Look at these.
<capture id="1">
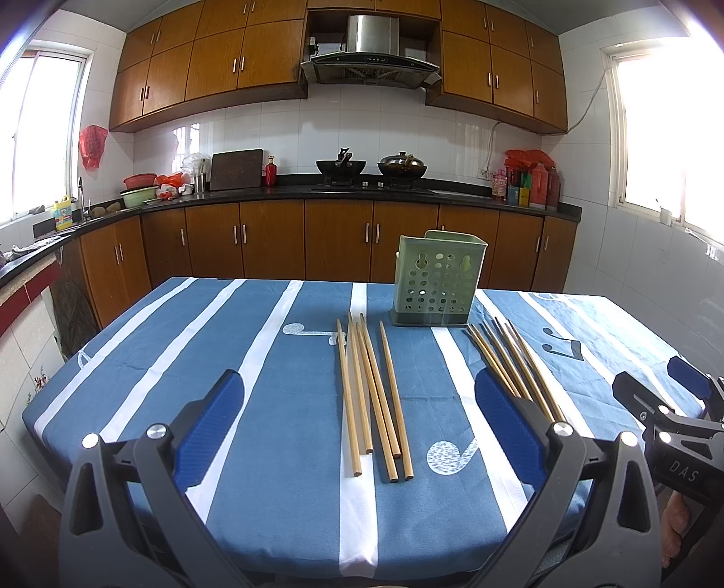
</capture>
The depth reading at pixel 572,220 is 1.55 m.
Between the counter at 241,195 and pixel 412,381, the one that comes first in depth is pixel 412,381.
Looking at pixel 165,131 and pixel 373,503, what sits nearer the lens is pixel 373,503.
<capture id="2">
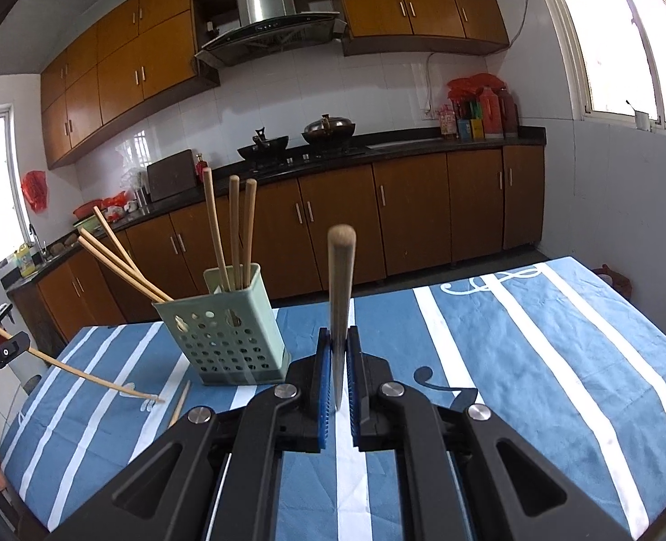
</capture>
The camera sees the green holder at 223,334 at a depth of 0.29 m.
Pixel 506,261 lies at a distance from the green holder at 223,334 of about 1.81 m.
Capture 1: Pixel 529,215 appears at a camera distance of 1.54 m.
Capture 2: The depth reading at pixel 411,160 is 1.32 m.
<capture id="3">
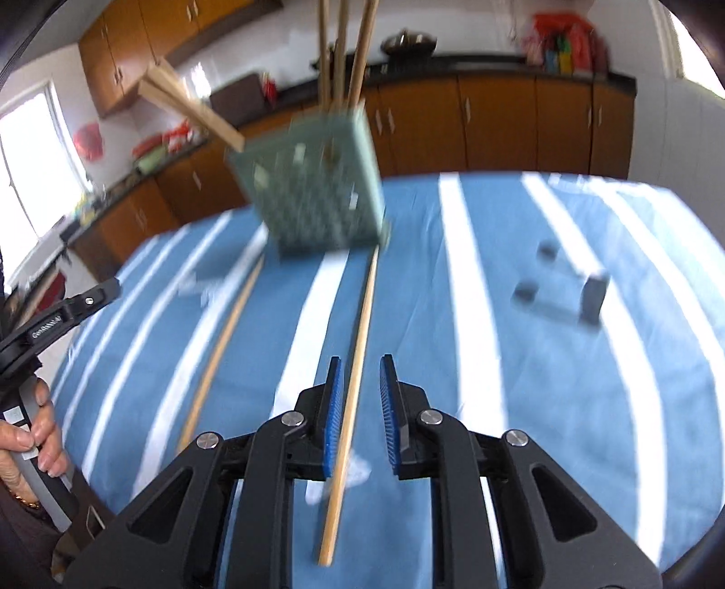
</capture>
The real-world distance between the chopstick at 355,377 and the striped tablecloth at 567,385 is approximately 0.15 m.
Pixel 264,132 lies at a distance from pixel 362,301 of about 1.38 m.
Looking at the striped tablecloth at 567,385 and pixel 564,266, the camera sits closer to the striped tablecloth at 567,385.
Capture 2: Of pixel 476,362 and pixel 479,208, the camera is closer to pixel 476,362.
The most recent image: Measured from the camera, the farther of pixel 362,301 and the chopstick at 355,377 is pixel 362,301.
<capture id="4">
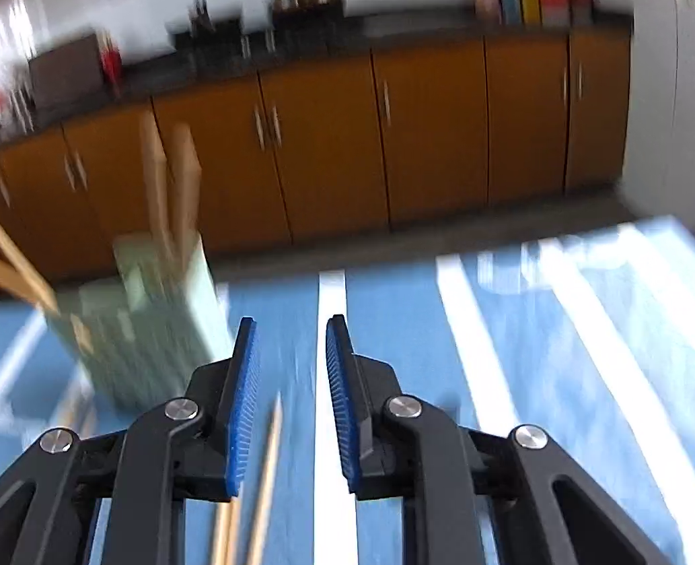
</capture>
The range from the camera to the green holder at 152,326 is 0.27 m.
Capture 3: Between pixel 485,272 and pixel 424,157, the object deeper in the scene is pixel 424,157.
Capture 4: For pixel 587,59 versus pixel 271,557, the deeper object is pixel 587,59.
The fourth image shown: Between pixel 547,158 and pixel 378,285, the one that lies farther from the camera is pixel 547,158.
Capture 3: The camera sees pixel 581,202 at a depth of 0.28 m.
